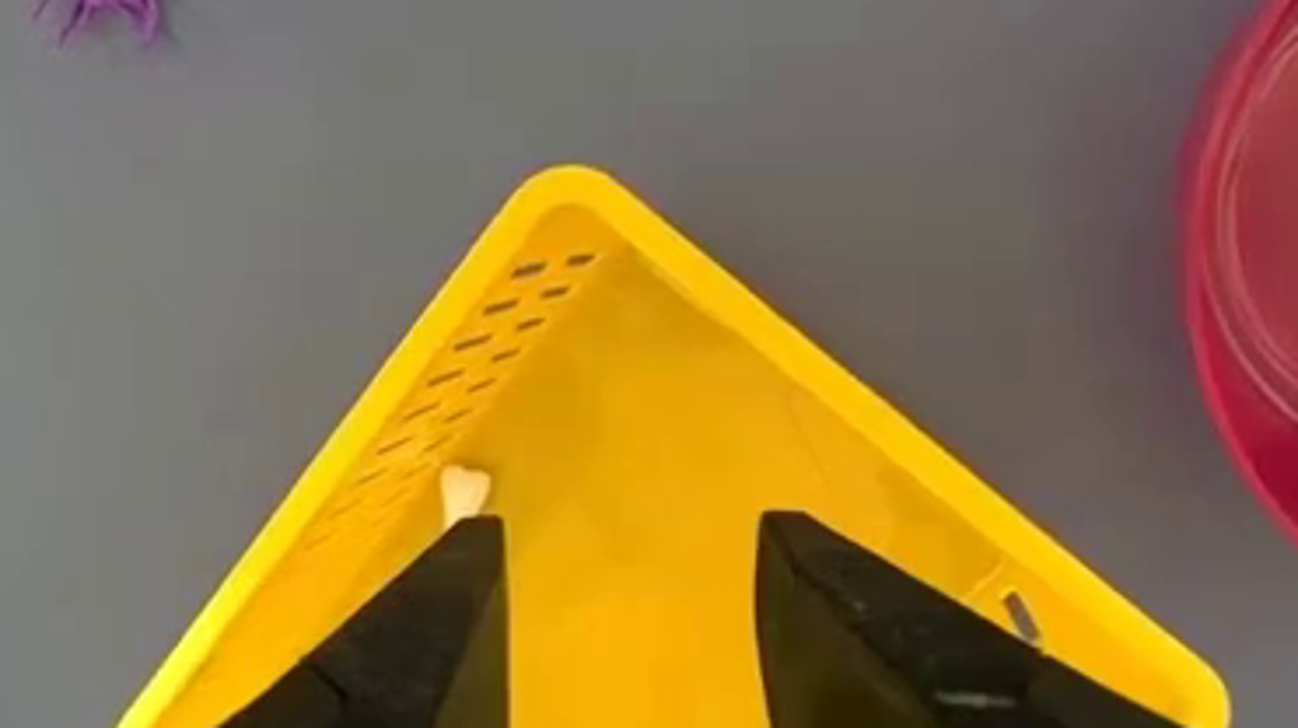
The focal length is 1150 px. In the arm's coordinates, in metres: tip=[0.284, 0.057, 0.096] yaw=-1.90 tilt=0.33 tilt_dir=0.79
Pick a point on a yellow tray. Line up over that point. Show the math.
Yellow tray: at (600, 376)
Going straight down, the gripper lands at: (743, 379)
Offset right in the image: about -0.025 m
Offset up in the image: about 0.000 m
Image right, in the arm's axes = (cos(yaw), sin(yaw)) = (cos(-1.90), sin(-1.90)) = (-0.323, -0.946)
Image up, in the arm's axes = (-sin(yaw), cos(yaw)) = (0.946, -0.323)
Move = offset right * image right + offset up * image up = -0.025 * (-0.323, -0.946) + 0.000 * (0.946, -0.323) = (0.008, 0.024) m
Goal = tip + move = (0.284, 0.057) + (0.008, 0.024) = (0.292, 0.081) m
Distance to move = sqrt(0.008^2 + 0.024^2) = 0.025 m
Lined up before moving (within 0.02 m)? 0.025 >= 0.02, so no
